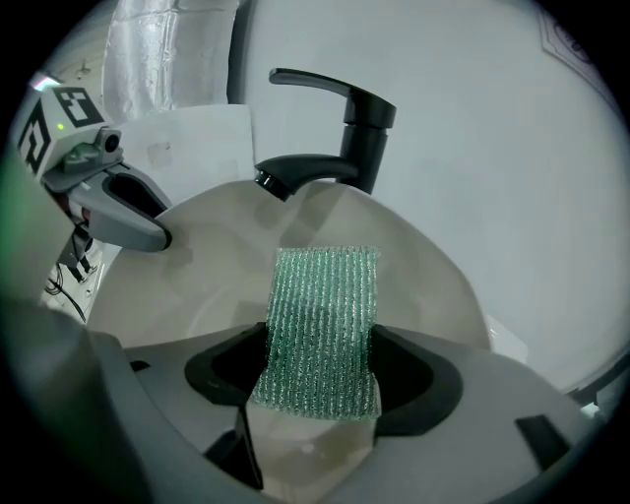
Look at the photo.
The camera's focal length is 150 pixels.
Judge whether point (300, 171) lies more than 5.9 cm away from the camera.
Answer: yep
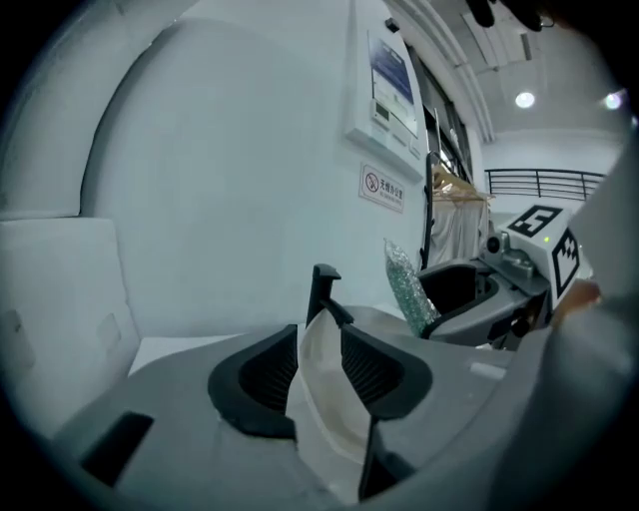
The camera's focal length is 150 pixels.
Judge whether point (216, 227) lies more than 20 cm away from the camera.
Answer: yep
